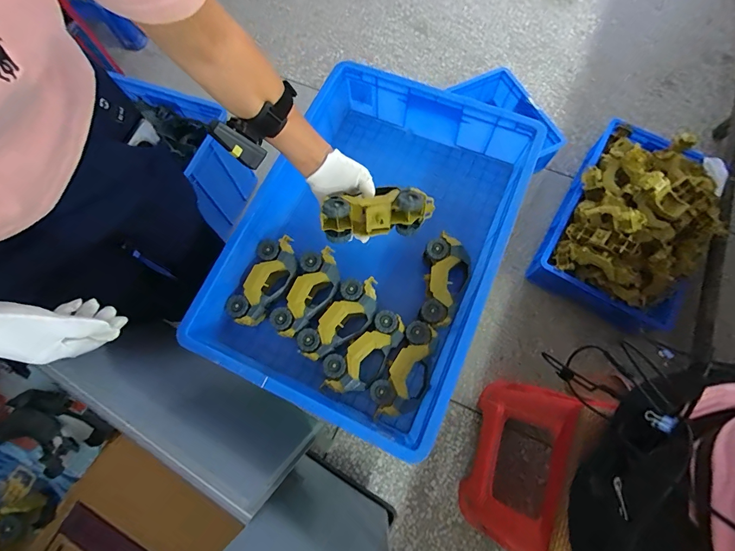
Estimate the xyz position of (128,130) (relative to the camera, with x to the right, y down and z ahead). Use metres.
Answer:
(-0.299, -0.181, 0.438)

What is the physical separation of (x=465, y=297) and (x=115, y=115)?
0.553m

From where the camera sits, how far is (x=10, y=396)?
1.953 ft

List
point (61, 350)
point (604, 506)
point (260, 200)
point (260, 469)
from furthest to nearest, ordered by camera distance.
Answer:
point (260, 200)
point (260, 469)
point (604, 506)
point (61, 350)

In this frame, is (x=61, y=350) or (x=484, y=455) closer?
(x=61, y=350)

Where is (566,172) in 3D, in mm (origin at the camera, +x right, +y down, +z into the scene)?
(704, -364, 1246)

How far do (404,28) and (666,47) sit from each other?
42.46 inches

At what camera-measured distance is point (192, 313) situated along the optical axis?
0.557 meters

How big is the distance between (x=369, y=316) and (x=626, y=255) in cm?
75.3

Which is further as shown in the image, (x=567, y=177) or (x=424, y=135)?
(x=567, y=177)

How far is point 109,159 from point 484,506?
967 millimetres

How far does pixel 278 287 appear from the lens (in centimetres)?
61.7

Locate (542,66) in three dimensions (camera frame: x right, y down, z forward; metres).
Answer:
(0.690, -0.826, 1.388)

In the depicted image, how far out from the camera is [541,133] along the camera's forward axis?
59.6 centimetres

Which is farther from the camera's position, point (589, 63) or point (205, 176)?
point (589, 63)

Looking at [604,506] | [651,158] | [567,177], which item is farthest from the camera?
[567,177]

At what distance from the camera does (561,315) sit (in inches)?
42.46

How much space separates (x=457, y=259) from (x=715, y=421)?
38.2 centimetres

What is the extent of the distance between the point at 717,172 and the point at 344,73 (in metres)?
1.215

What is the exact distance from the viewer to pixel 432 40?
1.439m

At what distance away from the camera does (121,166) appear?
1.579ft

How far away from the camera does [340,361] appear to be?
0.569 meters

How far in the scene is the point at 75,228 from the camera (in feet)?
1.481
